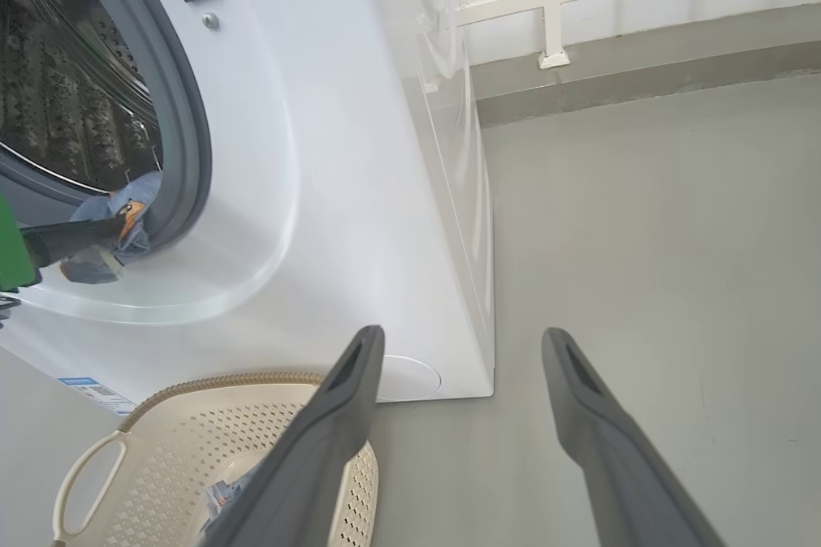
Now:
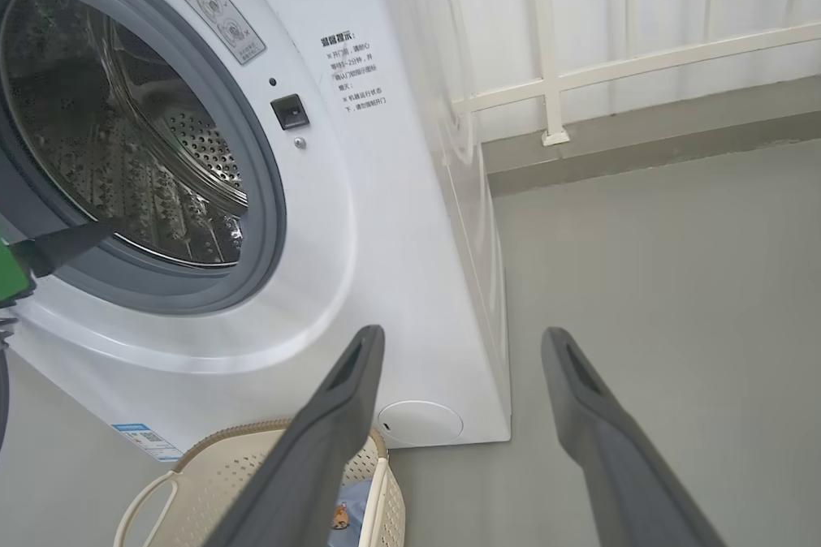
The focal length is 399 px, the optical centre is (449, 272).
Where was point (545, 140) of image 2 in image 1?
[542, 62]
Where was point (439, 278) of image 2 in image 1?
[407, 216]
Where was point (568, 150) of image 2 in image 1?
[567, 74]
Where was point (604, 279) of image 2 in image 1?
[601, 221]
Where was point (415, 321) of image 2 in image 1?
[380, 269]
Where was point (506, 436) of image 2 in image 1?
[488, 391]
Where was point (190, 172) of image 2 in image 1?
[123, 90]
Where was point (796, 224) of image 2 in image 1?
[813, 164]
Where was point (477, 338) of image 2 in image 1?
[455, 288]
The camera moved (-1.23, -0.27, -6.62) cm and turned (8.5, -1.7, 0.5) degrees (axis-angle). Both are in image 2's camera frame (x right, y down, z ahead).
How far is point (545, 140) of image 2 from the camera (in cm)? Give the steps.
In image 1: (542, 62)
Lens distortion: small
With the camera's turn undone = (542, 62) rotated by (-8.5, 1.7, -0.5) degrees = (547, 131)
Disparity in y = 131 - 140 = -9 px, too small to triangulate
Depth ≈ 99.7 cm
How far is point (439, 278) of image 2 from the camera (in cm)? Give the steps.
In image 1: (407, 216)
Lens distortion: small
With the camera's turn undone = (407, 216) rotated by (-8.5, 1.7, -0.5) degrees = (419, 276)
Disparity in x = 419 - 439 = -20 px
Pixels from centre = 419 - 449 = -30 px
Depth = (focal length × move right - pixels from centre × move ahead) / disparity = (399 × (-1.23) - (-30) × (-6.62)) / (-20) = (-490.77 - 198.6) / (-20) = -689.37 / (-20) = 34.5 cm
